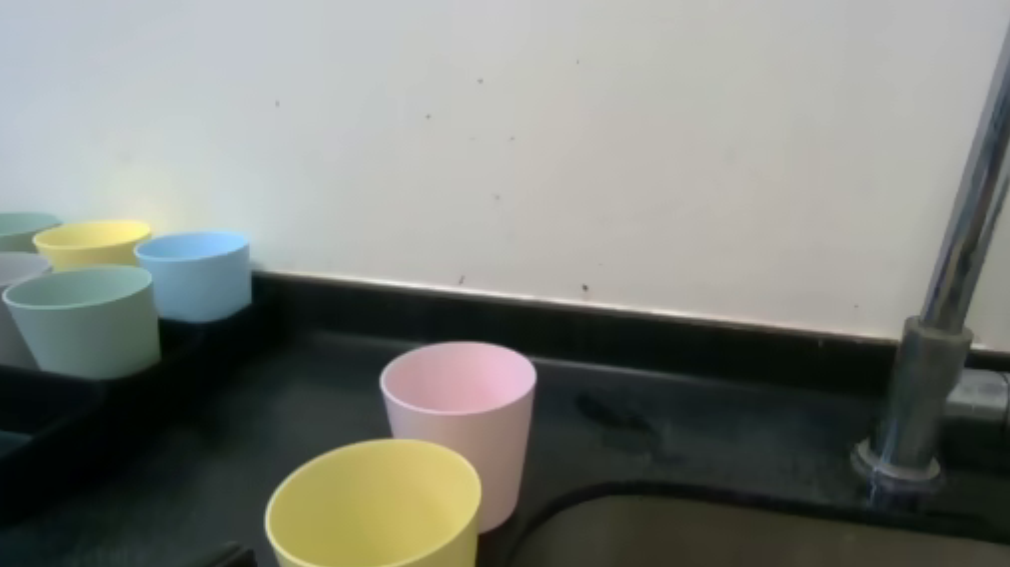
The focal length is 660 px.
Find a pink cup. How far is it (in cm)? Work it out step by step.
Location: (456, 386)
Opposite edges: (391, 424), (525, 444)
Size in the image = sqrt((525 - 391)^2 + (444 - 424)^2) = 135 px
Actual size: about 6.6 cm
Depth = focal length * actual size / size in the image = 660 * 6.6 / 135 = 32.3 cm
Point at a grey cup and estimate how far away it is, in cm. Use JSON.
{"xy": [84, 312], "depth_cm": 37.5}
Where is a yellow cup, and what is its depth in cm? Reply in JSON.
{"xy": [372, 510], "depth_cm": 27.5}
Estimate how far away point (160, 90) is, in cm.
49.7
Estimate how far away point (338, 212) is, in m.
0.514
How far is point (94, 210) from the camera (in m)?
0.548
